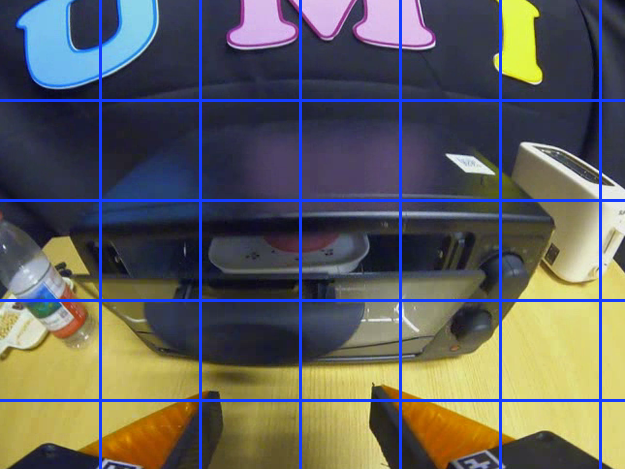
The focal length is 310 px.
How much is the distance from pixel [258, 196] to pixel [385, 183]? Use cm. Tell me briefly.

Straight-line distance, pixel [258, 196] to pixel [385, 183]: 7.3 centimeters.

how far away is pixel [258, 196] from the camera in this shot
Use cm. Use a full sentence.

The z-distance from the camera to pixel [258, 196] is 16.7 centimeters.

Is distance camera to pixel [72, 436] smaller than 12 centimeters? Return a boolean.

false

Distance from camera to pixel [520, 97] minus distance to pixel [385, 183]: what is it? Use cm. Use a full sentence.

In this image, pixel [520, 97] is behind pixel [385, 183] by roughly 36.7 centimeters.

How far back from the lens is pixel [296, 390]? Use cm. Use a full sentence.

Looking through the camera, pixel [296, 390] is about 23.3 centimeters away.

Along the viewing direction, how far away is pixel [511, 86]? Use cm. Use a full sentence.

Pixel [511, 86] has a depth from the camera of 52.9 centimeters.

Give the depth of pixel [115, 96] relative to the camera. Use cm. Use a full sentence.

Pixel [115, 96] sits 45.5 centimeters from the camera.

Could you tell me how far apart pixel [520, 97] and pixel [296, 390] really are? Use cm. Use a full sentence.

The distance from pixel [520, 97] to pixel [296, 390] is 80.8 centimeters.

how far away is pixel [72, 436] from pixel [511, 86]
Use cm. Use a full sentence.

Measured point to point, pixel [511, 86] and pixel [72, 436] are 100.2 centimeters apart.

